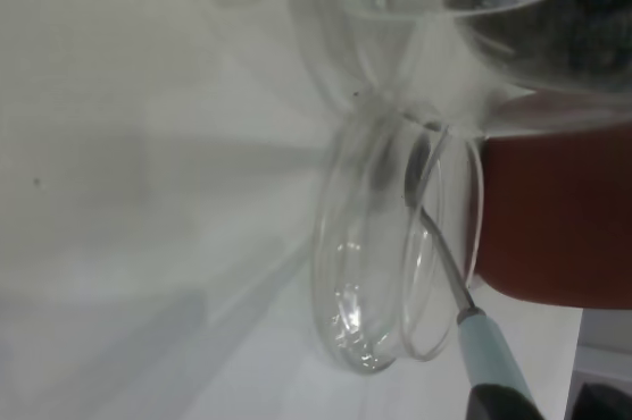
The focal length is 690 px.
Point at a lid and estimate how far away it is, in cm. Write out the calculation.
Location: (385, 309)
Edge pixels: (372, 370), (419, 106)
Apparent size = √((419 - 372)² + (370 - 106)²) = 268 px
Physical size ≈ 9.2 cm
Distance = focal length · physical size / apparent size = 690 · 9.2 / 268 = 23.7 cm
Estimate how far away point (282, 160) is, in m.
0.17
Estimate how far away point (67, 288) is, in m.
0.12
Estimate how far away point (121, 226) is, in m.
0.13
